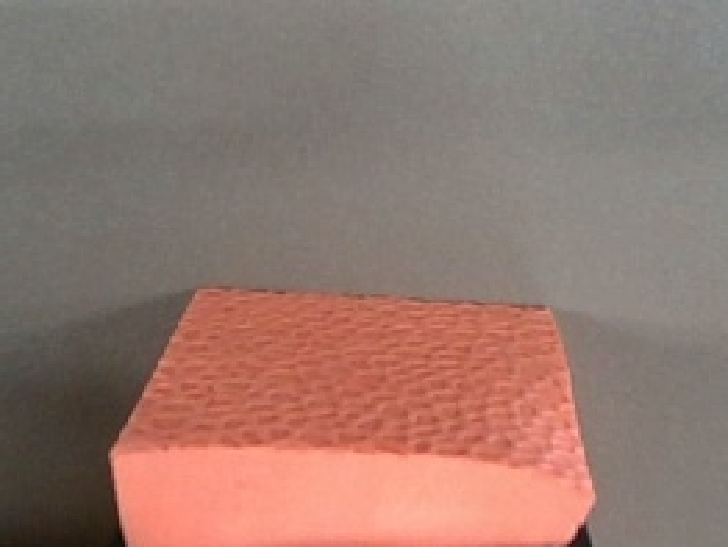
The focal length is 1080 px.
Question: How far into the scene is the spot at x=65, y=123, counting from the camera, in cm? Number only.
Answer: 18.0

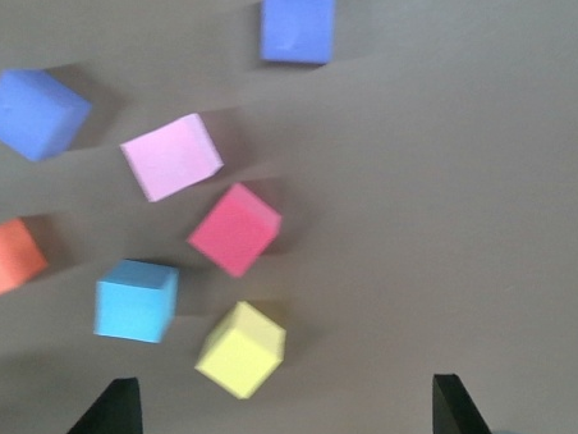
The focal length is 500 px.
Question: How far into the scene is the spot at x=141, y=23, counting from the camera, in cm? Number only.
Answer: 48.4

